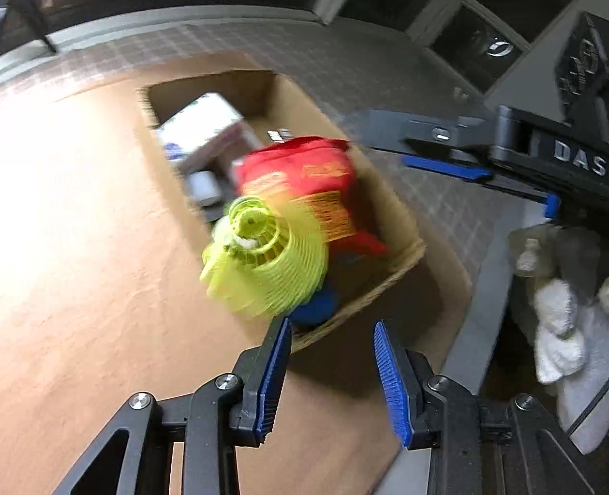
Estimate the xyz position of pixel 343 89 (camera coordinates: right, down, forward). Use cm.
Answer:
(7.0, -30.8, 51.9)

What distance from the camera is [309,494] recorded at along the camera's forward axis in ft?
0.600

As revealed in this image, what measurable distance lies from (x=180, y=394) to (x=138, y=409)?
14.6 centimetres

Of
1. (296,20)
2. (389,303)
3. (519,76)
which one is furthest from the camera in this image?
(519,76)

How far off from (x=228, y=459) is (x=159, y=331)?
7.15 inches

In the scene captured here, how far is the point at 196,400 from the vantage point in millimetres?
73

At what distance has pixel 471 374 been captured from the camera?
0.312m

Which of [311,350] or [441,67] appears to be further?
[441,67]

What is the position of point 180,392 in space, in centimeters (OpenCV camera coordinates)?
(-9.6, 10.8, 19.2)

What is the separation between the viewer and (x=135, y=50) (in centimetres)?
33.7

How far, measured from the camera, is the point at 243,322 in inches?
9.45

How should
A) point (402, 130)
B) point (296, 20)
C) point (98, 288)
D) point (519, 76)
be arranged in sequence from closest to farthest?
1. point (402, 130)
2. point (98, 288)
3. point (296, 20)
4. point (519, 76)

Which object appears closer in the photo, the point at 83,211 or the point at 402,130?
the point at 402,130

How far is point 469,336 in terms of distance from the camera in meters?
0.343

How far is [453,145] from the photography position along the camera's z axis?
121 millimetres

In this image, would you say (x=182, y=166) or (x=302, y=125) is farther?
(x=302, y=125)

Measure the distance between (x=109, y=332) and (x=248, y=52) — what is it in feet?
1.636

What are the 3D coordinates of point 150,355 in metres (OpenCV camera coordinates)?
(-0.120, 0.082, 0.196)

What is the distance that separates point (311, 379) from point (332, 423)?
1.73 inches

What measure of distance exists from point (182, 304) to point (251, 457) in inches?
5.36

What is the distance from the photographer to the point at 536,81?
924 millimetres

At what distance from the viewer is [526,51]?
918 millimetres

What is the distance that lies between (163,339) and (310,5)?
3.216 ft
